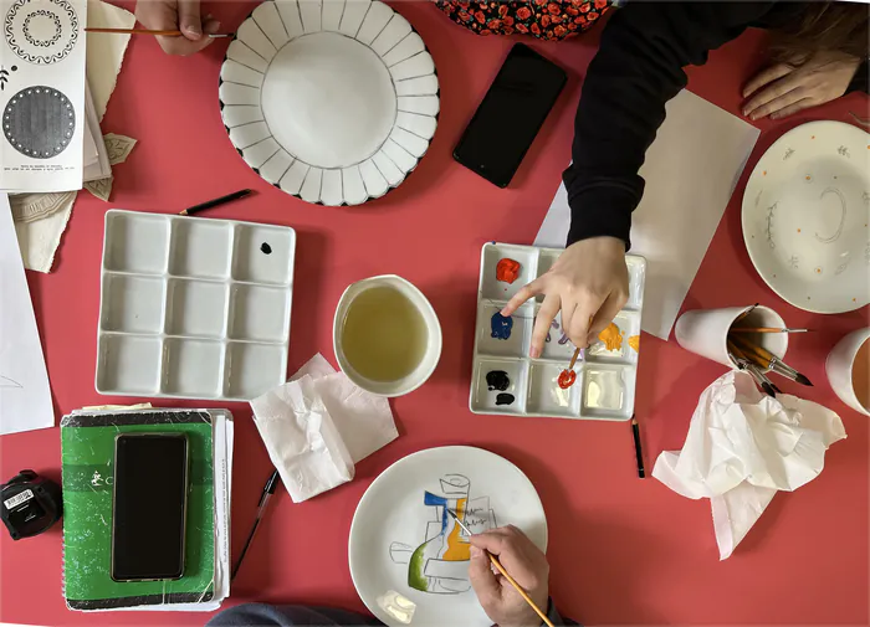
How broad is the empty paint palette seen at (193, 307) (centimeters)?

Around 20.6cm across.

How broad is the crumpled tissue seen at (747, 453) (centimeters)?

Around 17.9cm across.

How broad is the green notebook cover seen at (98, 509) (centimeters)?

Around 16.0cm across.

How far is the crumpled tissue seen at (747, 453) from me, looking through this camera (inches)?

That's 34.7in.

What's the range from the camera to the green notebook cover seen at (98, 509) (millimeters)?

It's about 865mm away.

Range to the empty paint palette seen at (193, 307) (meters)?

Looks like 0.878m.

